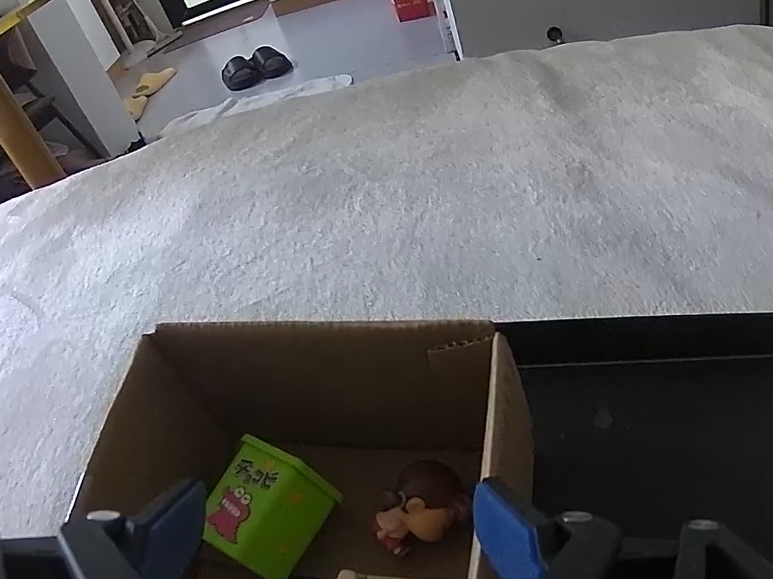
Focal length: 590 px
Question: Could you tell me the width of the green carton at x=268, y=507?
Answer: 5cm

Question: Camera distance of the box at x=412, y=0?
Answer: 181cm

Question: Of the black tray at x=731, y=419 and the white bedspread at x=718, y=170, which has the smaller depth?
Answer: the black tray

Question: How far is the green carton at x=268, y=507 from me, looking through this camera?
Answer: 23cm

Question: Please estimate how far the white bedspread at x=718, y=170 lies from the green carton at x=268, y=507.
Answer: 38cm

